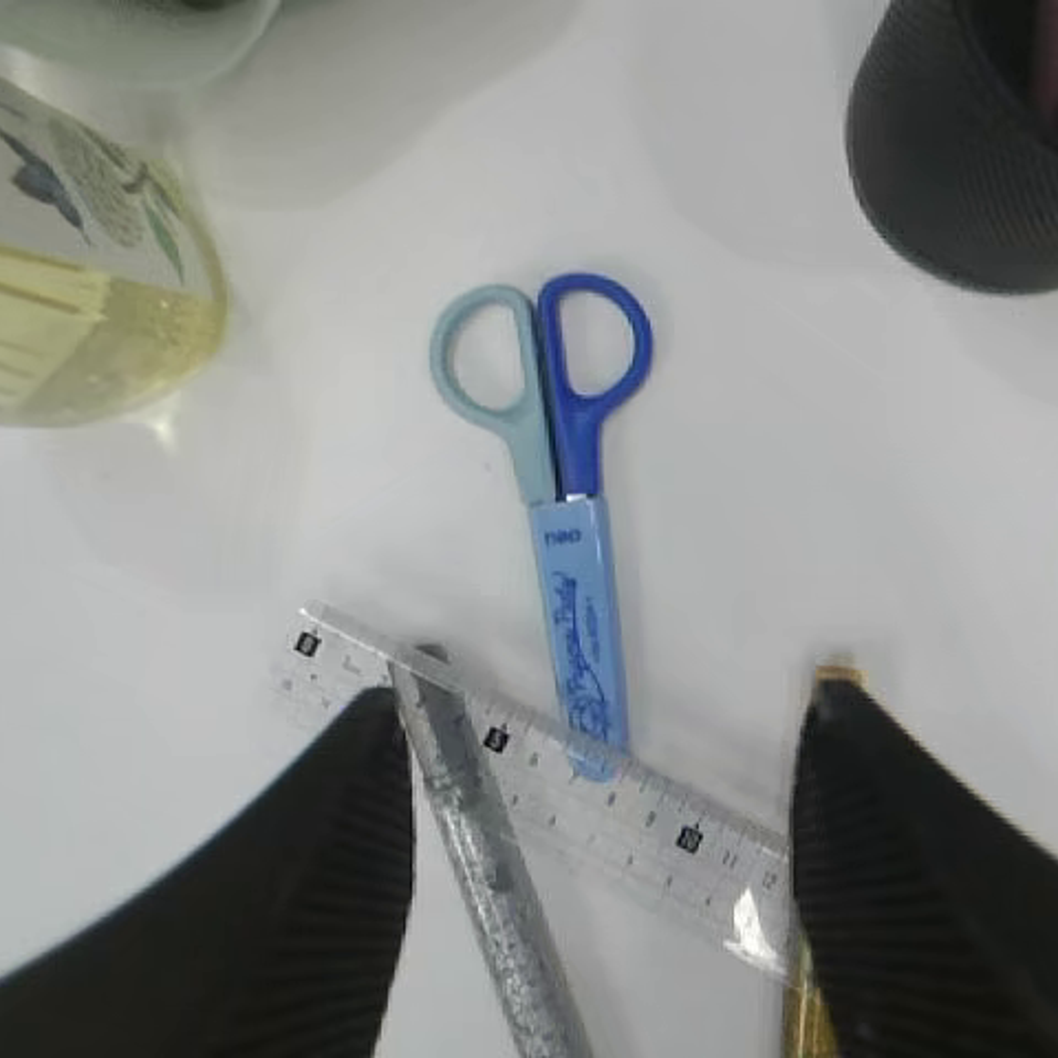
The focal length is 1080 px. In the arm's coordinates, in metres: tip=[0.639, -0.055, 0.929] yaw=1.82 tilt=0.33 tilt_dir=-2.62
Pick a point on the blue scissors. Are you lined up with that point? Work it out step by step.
Blue scissors: pixel (563, 488)
Going straight down, the gripper lands at: (641, 525)
Offset right in the image ~ -0.018 m
Offset up in the image ~ 0.010 m
Image right, in the arm's axes = (cos(yaw), sin(yaw)) = (cos(1.82), sin(1.82)) = (-0.247, 0.969)
Image up, in the arm's axes = (-sin(yaw), cos(yaw)) = (-0.969, -0.247)
Move = offset right * image right + offset up * image up = -0.018 * (-0.247, 0.969) + 0.010 * (-0.969, -0.247) = (-0.005, -0.020) m
Target = tip + move = (0.639, -0.055) + (-0.005, -0.020) = (0.634, -0.075) m
Distance to move = sqrt((-0.005)**2 + (-0.020)**2) = 0.021 m
Lined up (within 0.02 m)? 0.021 >= 0.02, so no
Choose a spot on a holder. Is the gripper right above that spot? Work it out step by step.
Holder: pixel (1043, 179)
Going straight down, the gripper lands at: (641, 525)
Offset right in the image ~ 0.069 m
Offset up in the image ~ 0.069 m
Image right, in the arm's axes = (cos(yaw), sin(yaw)) = (cos(1.82), sin(1.82)) = (-0.247, 0.969)
Image up, in the arm's axes = (-sin(yaw), cos(yaw)) = (-0.969, -0.247)
Move = offset right * image right + offset up * image up = 0.069 * (-0.247, 0.969) + 0.069 * (-0.969, -0.247) = (-0.084, 0.050) m
Target = tip + move = (0.639, -0.055) + (-0.084, 0.050) = (0.555, -0.005) m
Distance to move = sqrt((-0.084)**2 + 0.050**2) = 0.098 m
Lined up (within 0.02 m)? 0.098 >= 0.02, so no
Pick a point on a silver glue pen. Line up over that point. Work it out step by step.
Silver glue pen: pixel (486, 882)
Going straight down, the gripper lands at: (641, 525)
Offset right in the image ~ -0.037 m
Offset up in the image ~ -0.084 m
Image right, in the arm's axes = (cos(yaw), sin(yaw)) = (cos(1.82), sin(1.82)) = (-0.247, 0.969)
Image up, in the arm's axes = (-sin(yaw), cos(yaw)) = (-0.969, -0.247)
Move = offset right * image right + offset up * image up = -0.037 * (-0.247, 0.969) + (-0.084) * (-0.969, -0.247) = (0.091, -0.015) m
Target = tip + move = (0.639, -0.055) + (0.091, -0.015) = (0.730, -0.070) m
Distance to move = sqrt(0.091**2 + (-0.015)**2) = 0.092 m
Lined up to begin with (within 0.02 m)? 0.092 >= 0.02, so no
